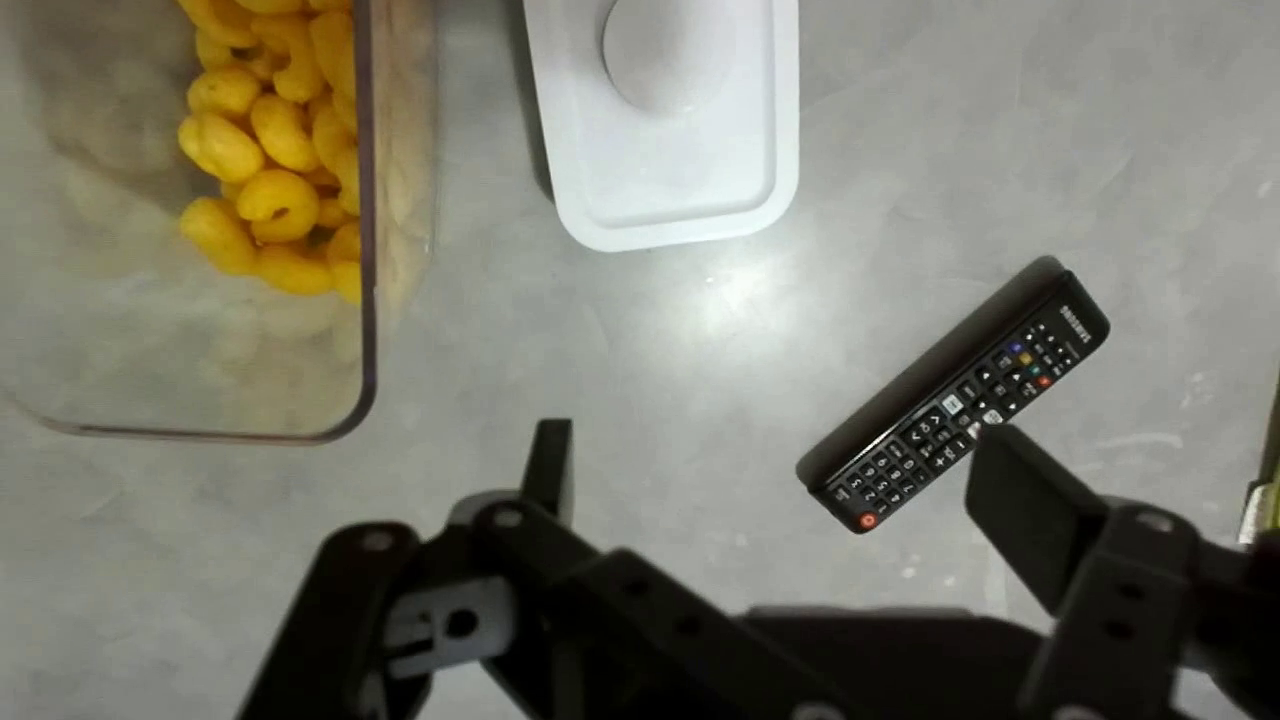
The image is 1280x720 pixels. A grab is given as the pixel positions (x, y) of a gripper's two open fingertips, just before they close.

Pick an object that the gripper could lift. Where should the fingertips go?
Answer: [[896, 356], [965, 449]]

